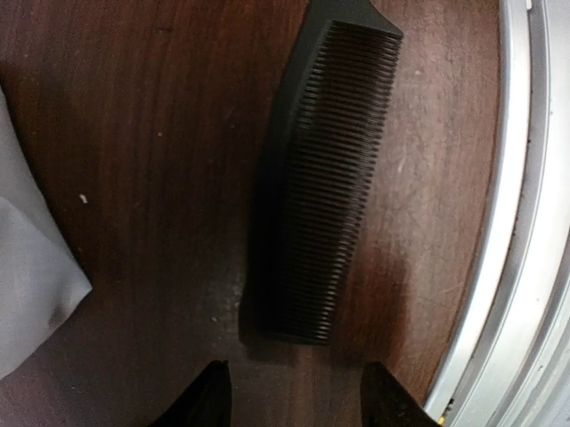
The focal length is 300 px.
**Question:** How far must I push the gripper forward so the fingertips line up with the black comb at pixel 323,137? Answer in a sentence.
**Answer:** Projected onto the approach axis, the distance from the fingertips to the black comb at pixel 323,137 comes to 3.0 centimeters.

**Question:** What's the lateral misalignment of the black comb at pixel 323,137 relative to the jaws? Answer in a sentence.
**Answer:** Measured left/right from the fingertips, the black comb at pixel 323,137 sits 0.8 centimeters to the right.

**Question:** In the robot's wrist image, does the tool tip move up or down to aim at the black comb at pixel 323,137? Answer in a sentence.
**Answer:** To point straight at the black comb at pixel 323,137, the robot's hand shifts in its camera picture up.

